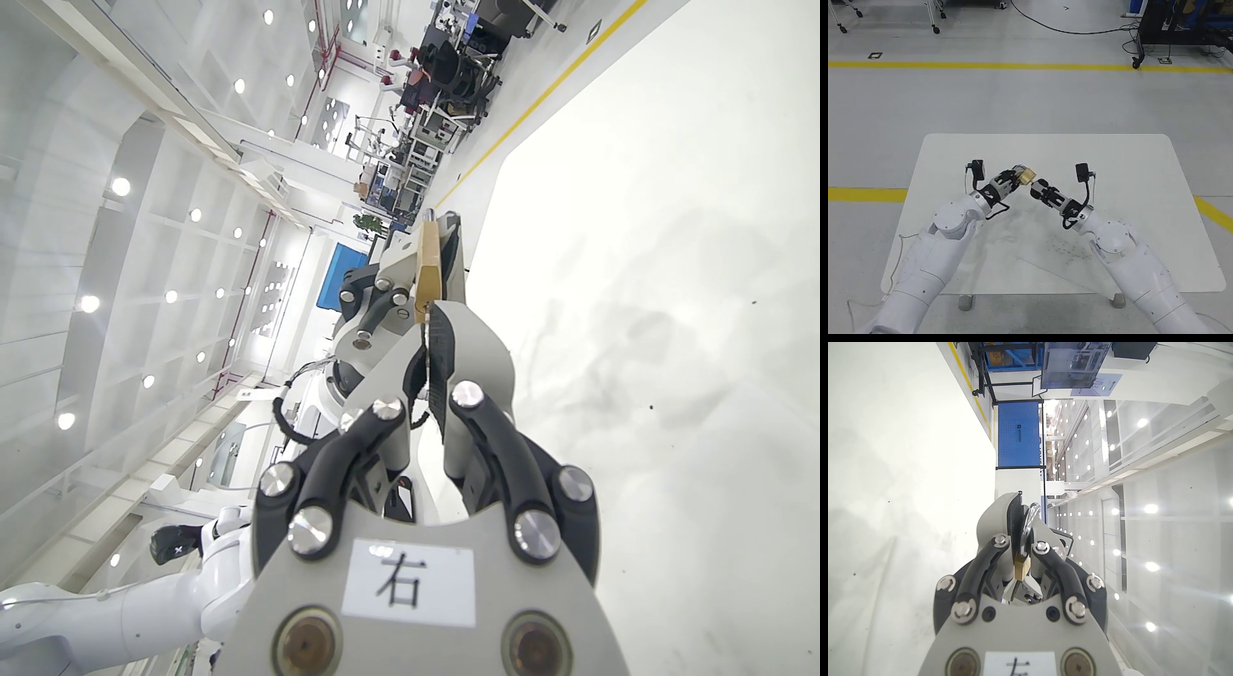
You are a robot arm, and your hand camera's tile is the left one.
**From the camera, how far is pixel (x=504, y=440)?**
0.08 m

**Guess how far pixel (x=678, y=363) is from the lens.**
0.18 m

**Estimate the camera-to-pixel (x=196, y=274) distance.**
4.48 m

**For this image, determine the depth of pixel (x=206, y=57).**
3.20 m

